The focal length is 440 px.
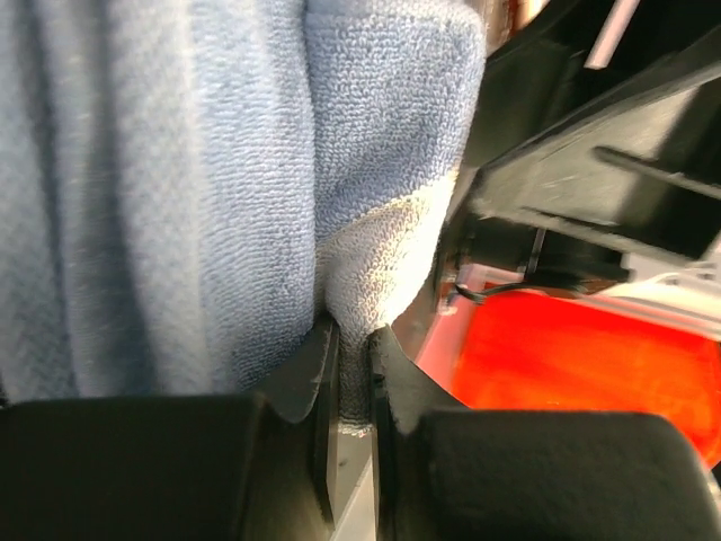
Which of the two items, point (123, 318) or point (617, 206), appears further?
point (617, 206)

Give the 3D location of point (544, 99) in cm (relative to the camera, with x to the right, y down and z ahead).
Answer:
(7.6, -7.2, 18.0)

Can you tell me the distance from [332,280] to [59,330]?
0.07m

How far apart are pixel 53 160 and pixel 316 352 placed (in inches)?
2.61

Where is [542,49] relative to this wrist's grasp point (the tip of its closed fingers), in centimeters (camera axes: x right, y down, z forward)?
(7.2, -10.7, 2.0)

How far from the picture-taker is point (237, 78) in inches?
3.54

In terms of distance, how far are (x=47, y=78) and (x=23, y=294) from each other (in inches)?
1.46

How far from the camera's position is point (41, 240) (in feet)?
0.25

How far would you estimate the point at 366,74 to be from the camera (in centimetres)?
10.6

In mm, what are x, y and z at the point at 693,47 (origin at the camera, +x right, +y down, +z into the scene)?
(91, -62, 119)

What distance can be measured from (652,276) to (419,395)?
38.9cm

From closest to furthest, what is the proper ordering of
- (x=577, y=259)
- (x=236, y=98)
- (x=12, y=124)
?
(x=12, y=124) → (x=236, y=98) → (x=577, y=259)

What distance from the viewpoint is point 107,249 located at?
0.09m

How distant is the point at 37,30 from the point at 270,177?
0.159ft

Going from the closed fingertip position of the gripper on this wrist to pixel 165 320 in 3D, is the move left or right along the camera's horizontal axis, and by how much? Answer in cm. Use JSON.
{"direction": "left", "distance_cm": 4.1}

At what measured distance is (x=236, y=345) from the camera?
0.11 meters

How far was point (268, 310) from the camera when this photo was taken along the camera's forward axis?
11.4 cm

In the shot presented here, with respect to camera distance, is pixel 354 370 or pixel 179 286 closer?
pixel 179 286

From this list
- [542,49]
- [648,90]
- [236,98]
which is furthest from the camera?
[542,49]

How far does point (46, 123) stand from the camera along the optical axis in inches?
2.87

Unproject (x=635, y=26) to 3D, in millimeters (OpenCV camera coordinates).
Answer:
(109, -99, 173)

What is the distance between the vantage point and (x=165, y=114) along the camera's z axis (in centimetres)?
8.1

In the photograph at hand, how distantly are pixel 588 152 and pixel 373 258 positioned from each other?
6.6cm

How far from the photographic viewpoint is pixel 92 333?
3.44 inches

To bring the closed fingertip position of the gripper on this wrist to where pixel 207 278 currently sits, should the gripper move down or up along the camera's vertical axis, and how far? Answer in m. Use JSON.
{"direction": "up", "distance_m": 0.018}

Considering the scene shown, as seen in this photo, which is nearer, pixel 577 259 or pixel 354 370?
pixel 354 370

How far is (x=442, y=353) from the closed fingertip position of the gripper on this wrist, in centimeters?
48.2
